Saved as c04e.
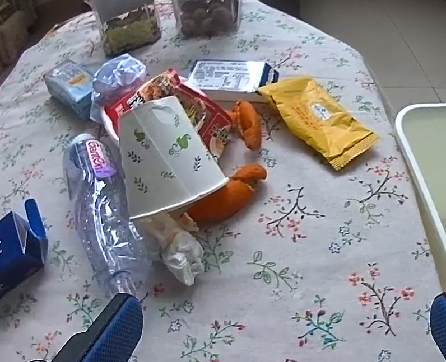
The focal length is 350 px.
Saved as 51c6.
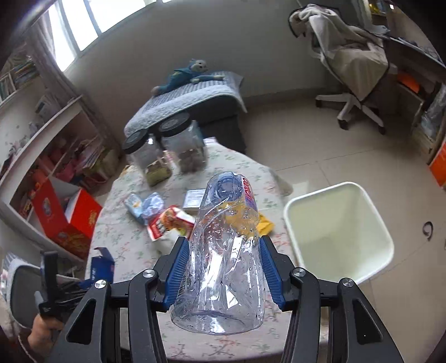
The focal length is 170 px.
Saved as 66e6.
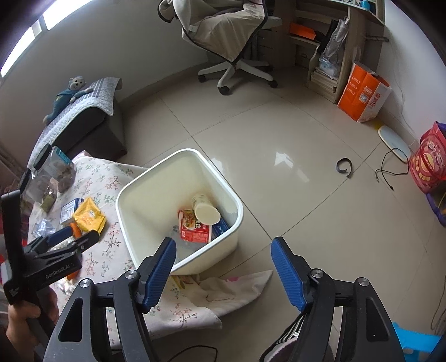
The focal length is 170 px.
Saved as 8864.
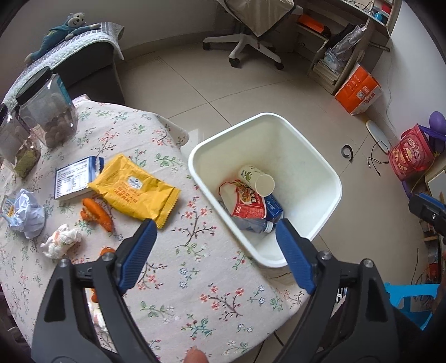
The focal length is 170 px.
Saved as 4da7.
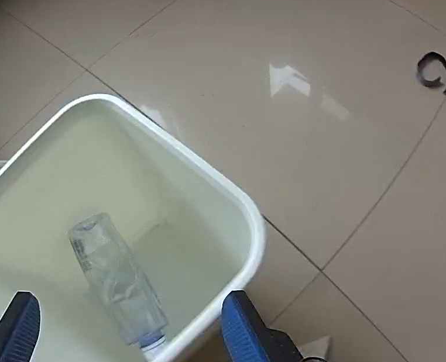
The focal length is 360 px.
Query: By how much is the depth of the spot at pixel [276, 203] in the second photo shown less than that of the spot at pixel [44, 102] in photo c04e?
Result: 0.089 m
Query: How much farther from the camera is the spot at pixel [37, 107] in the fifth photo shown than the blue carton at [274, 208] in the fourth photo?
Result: 0.228 m
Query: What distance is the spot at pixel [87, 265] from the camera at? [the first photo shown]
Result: 0.296 m
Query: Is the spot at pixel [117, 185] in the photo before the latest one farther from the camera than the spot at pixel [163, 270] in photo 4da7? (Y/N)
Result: N
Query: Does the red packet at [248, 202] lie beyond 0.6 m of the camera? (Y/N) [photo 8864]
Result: N
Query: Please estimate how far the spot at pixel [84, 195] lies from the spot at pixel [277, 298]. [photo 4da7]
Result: 0.286 m
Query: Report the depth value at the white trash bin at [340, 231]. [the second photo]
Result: 0.433 m
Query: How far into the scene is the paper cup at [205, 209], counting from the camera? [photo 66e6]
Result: 0.457 m
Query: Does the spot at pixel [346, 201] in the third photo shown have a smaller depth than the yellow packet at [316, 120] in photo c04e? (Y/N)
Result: N
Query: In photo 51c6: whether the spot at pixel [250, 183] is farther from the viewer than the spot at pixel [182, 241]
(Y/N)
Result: Y
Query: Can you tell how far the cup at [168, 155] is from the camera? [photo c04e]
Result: 0.249 m
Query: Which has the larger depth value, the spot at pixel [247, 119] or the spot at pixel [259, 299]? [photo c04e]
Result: The spot at pixel [247, 119]
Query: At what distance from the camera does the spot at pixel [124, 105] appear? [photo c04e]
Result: 0.329 m
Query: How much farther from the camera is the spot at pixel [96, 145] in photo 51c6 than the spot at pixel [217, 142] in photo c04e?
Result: 0.754 m
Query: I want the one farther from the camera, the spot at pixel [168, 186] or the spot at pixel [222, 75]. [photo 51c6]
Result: The spot at pixel [222, 75]
